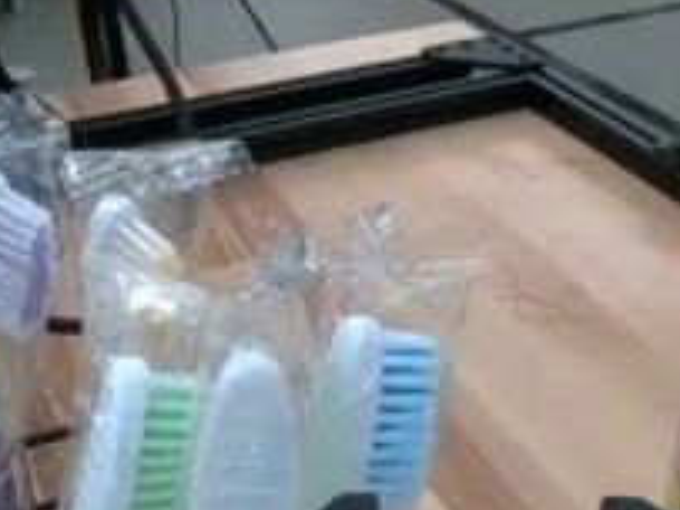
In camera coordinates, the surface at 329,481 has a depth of 14.9 cm.
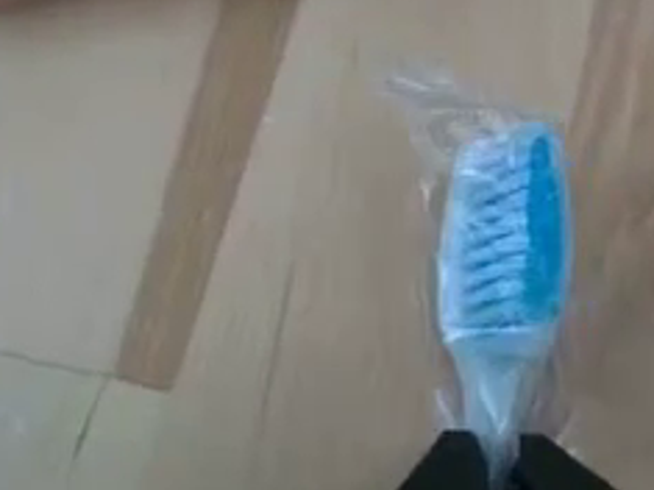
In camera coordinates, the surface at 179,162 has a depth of 13.1 cm.
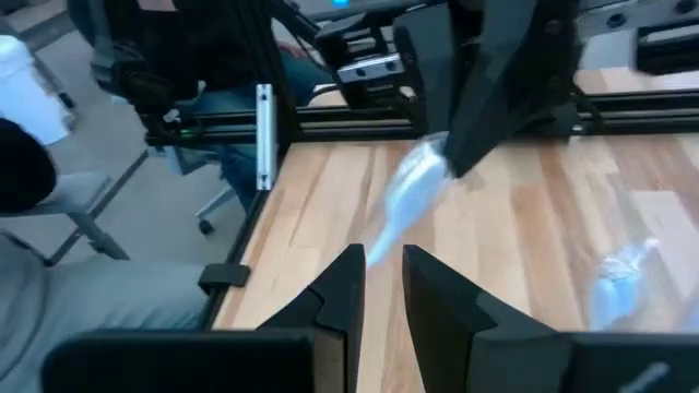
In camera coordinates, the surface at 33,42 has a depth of 307.9 cm.
